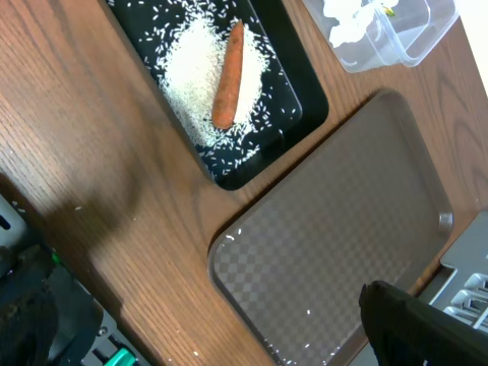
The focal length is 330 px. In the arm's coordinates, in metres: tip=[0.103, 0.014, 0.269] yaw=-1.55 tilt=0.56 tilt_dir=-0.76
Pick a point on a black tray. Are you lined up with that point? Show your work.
Black tray: pixel (291, 84)
Spot straight below the gripper: (99, 197)
Error right in the picture: about 0.243 m
Error up in the picture: about 0.142 m
Picture right, in the arm's axes = (cos(yaw), sin(yaw)) = (cos(-1.55), sin(-1.55)) = (0.021, -1.000)
Picture up, in the arm's axes = (-sin(yaw), cos(yaw)) = (1.000, 0.021)
Move = error right * picture right + error up * picture up = 0.243 * (0.021, -1.000) + 0.142 * (1.000, 0.021) = (0.147, -0.240) m
Target = tip + move = (0.103, 0.014) + (0.147, -0.240) = (0.250, -0.226) m
Length of the move = sqrt(0.147^2 + (-0.240)^2) = 0.281 m
Lined up (within 0.02 m)? 0.281 >= 0.02, so no
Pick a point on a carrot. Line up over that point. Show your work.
Carrot: pixel (226, 102)
Spot straight below the gripper: (99, 197)
Error right in the picture: about 0.134 m
Error up in the picture: about 0.106 m
Picture right, in the arm's axes = (cos(yaw), sin(yaw)) = (cos(-1.55), sin(-1.55)) = (0.021, -1.000)
Picture up, in the arm's axes = (-sin(yaw), cos(yaw)) = (1.000, 0.021)
Move = error right * picture right + error up * picture up = 0.134 * (0.021, -1.000) + 0.106 * (1.000, 0.021) = (0.109, -0.132) m
Target = tip + move = (0.103, 0.014) + (0.109, -0.132) = (0.212, -0.118) m
Length of the move = sqrt(0.109^2 + (-0.132)^2) = 0.171 m
Lined up already (within 0.02 m)? 0.171 >= 0.02, so no
